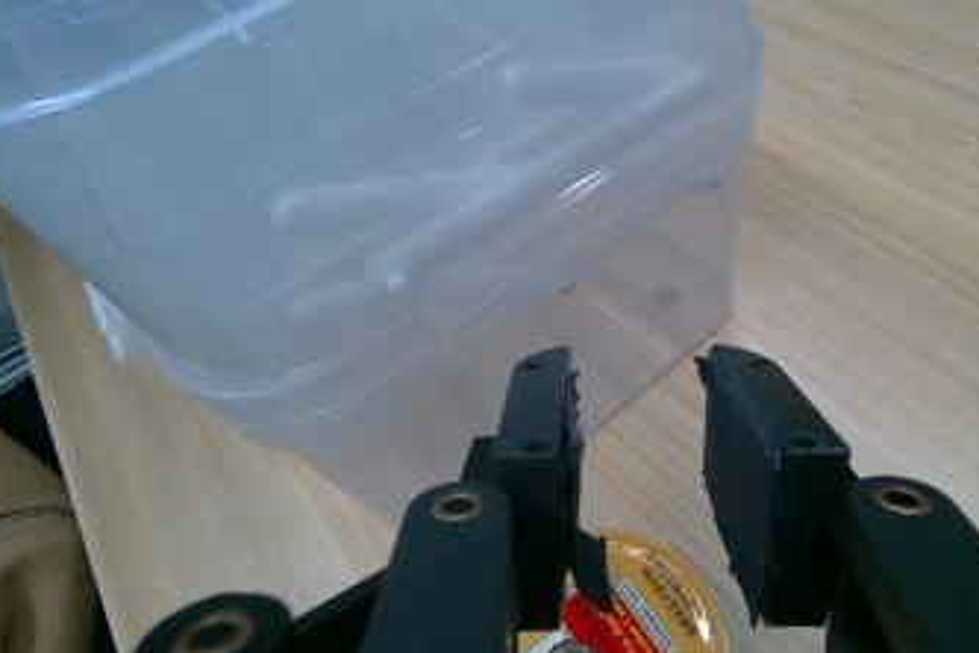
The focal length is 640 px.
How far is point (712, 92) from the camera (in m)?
0.177
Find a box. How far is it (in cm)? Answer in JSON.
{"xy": [377, 192], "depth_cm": 13.6}
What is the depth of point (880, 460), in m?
0.226
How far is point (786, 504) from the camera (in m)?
0.074
